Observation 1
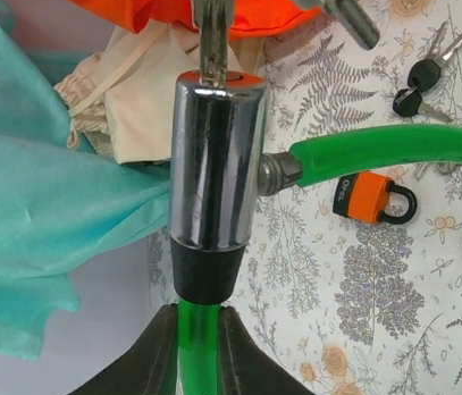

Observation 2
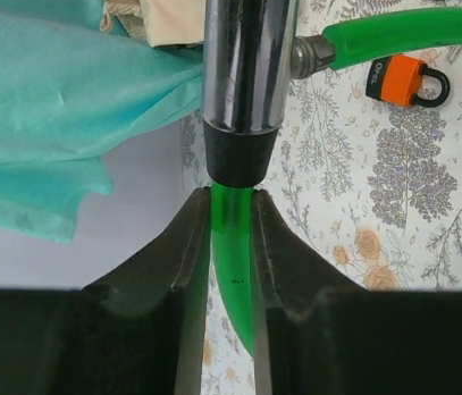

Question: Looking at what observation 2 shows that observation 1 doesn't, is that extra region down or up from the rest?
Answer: down

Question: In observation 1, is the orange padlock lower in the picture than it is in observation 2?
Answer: yes

